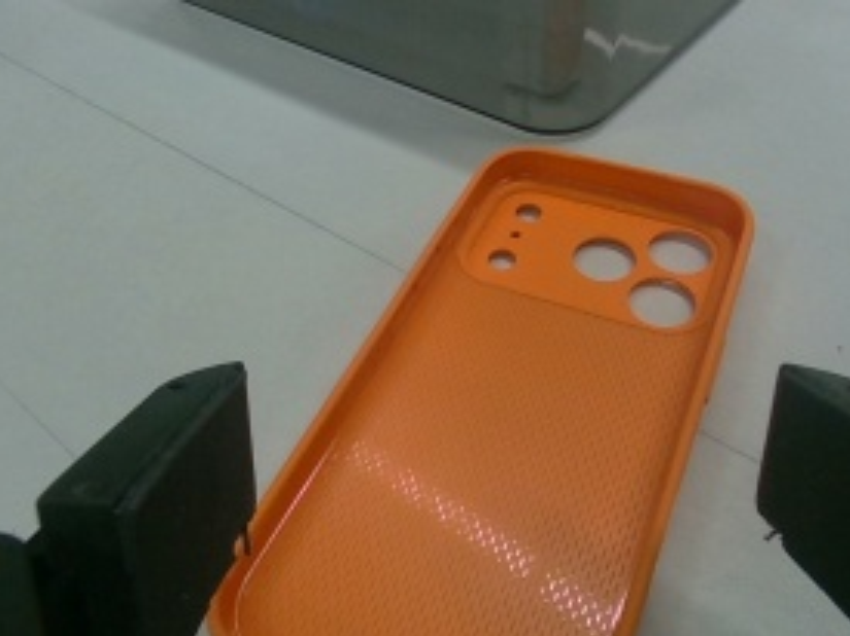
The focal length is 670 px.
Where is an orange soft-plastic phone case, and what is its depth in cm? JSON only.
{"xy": [428, 606], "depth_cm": 13.1}
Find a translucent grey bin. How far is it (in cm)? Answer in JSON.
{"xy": [542, 63], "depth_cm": 20.3}
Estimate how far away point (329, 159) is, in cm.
22.6
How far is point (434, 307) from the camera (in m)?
0.18
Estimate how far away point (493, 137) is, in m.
0.23
